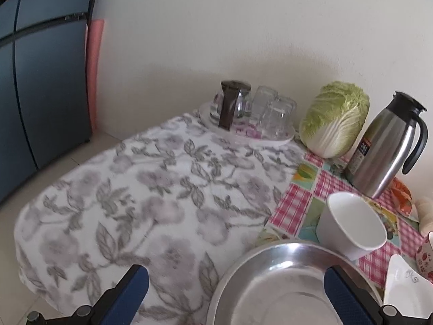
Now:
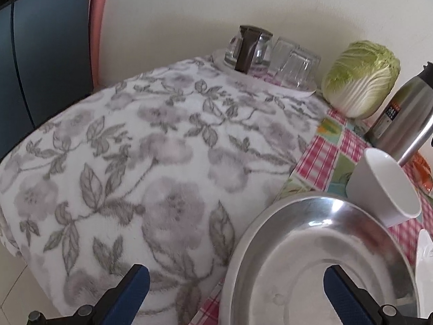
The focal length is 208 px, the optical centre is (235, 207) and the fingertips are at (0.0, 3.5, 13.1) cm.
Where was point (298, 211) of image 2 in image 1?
[267, 257]
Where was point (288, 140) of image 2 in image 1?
[264, 194]
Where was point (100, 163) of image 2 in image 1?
[111, 223]
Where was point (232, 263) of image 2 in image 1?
[214, 299]
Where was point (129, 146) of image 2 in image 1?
[133, 208]
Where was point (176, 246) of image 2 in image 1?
[175, 288]
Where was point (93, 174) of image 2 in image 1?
[106, 232]
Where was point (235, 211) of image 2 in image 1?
[218, 260]
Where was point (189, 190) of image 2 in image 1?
[183, 245]
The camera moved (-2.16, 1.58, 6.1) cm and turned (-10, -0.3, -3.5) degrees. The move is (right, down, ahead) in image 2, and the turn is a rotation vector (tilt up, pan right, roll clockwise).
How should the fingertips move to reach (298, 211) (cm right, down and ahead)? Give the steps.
Match in image 1: (267, 257)
Lens distortion: small
Corrected for the turn = (267, 257) rotated by (10, 0.3, 3.5) degrees = (265, 222)
Shift in x = 265 - 298 = -33 px
Pixels from centre = 265 - 235 = 30 px
Depth = (focal length * move right - pixels from centre * move ahead) / shift = (208 * (-2.16) - 30 * 6.1) / (-33) = (-449.28 - 183) / (-33) = -632.28 / (-33) = 19.2 cm
Right of the camera: about 6.1 cm
Down from the camera: about 0.4 cm
From the fingertips = (right, down, depth) - fingertips = (6.1, 0.4, 19.2) - (0.0, 3.5, 13.1) = (6.1, -3.1, 6.1) cm
Between the fingers? no
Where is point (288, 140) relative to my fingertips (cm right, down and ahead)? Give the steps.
Match in image 1: (264, 194)
Lens distortion: too large to triangulate
Depth: about 28.6 cm
Right of the camera: about 7.8 cm
Down from the camera: about -9.7 cm
From the fingertips = (right, down, depth) - fingertips = (7.8, -9.7, 28.6) - (0.0, 3.5, 13.1) = (7.8, -13.2, 15.5) cm
Between the fingers? no
